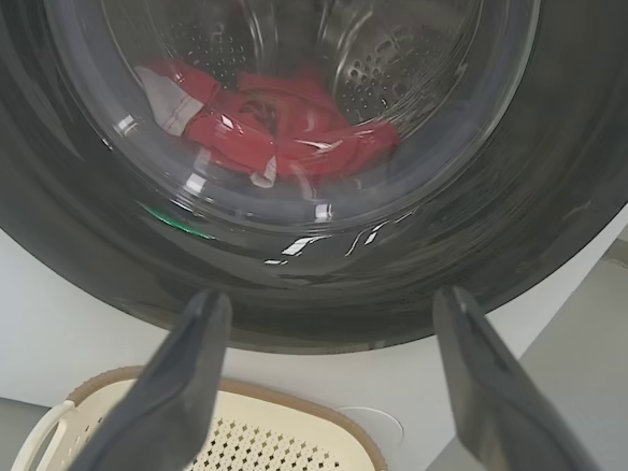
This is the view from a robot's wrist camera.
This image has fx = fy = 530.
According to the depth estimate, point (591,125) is 12.6 in from the camera.
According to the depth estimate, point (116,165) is 15.0 in from the camera.
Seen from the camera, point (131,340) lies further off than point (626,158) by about 6.5 in.
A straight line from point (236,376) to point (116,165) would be 9.4 in long.
